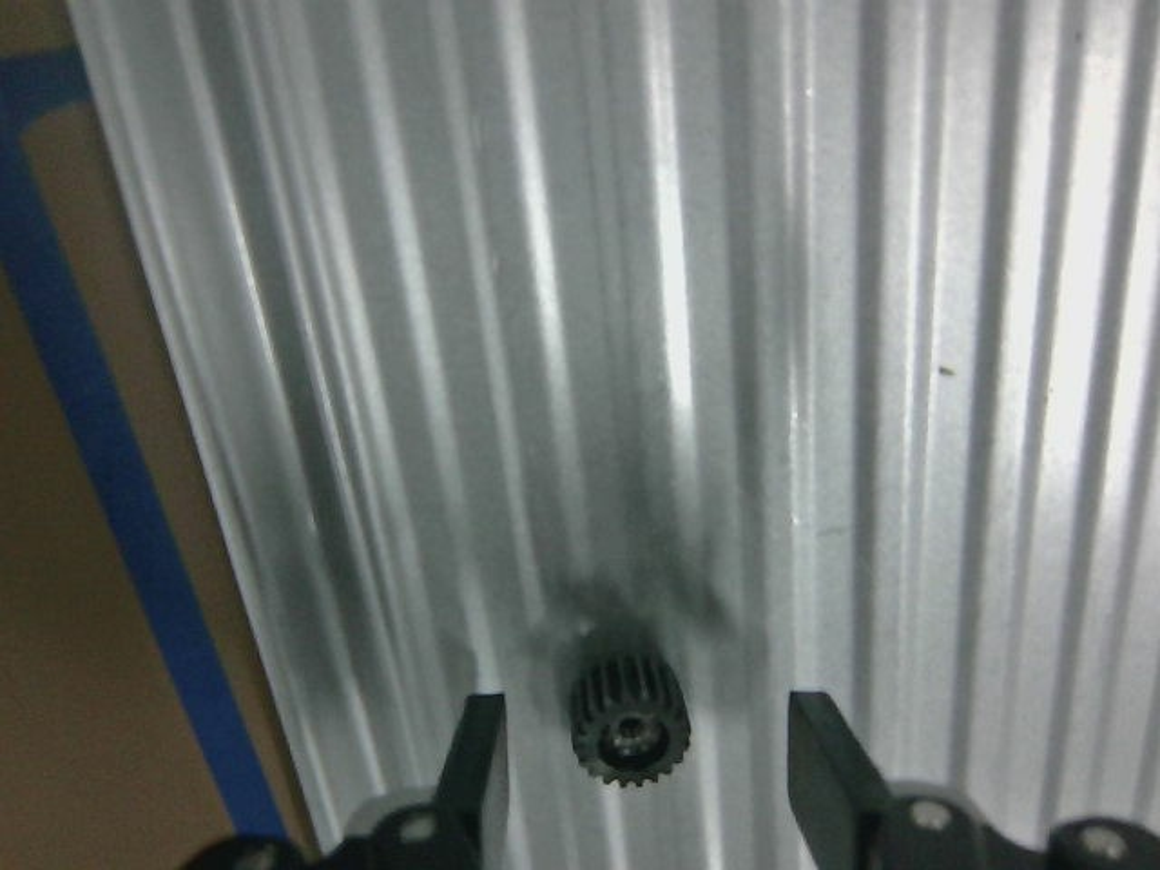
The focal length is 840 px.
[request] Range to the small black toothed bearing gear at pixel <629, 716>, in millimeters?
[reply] around 151mm
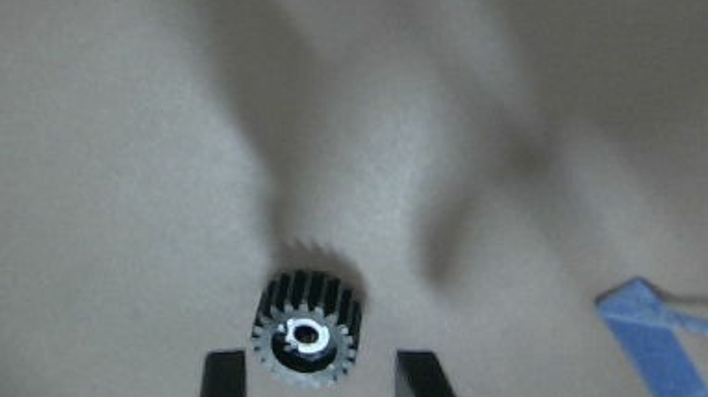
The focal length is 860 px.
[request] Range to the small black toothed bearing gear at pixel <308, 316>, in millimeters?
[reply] around 168mm
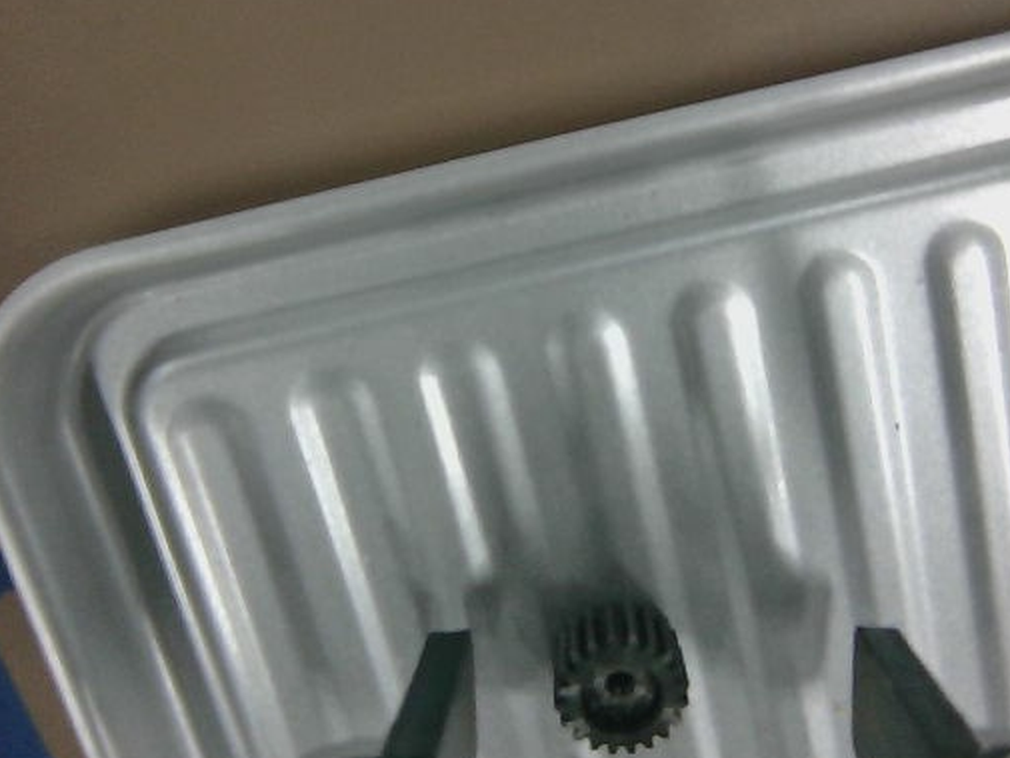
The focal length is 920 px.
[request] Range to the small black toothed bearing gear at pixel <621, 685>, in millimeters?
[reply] around 150mm
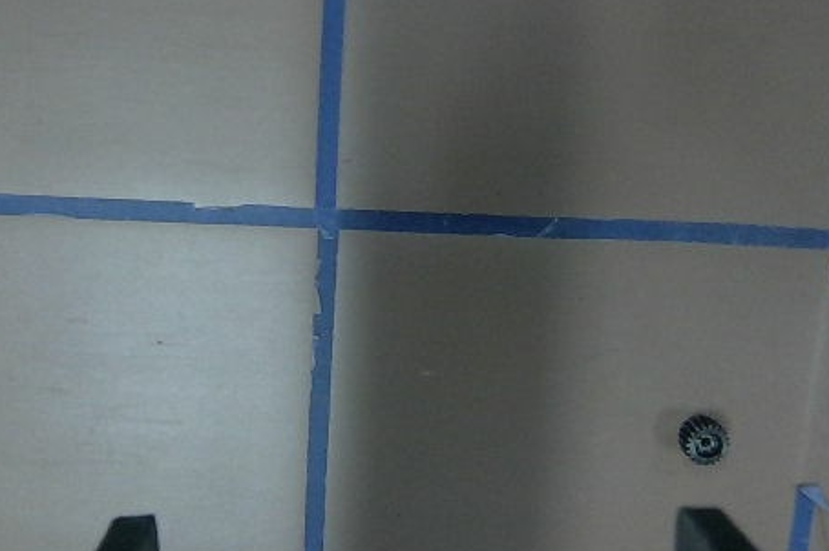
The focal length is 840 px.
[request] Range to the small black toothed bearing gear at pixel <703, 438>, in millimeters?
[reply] around 390mm
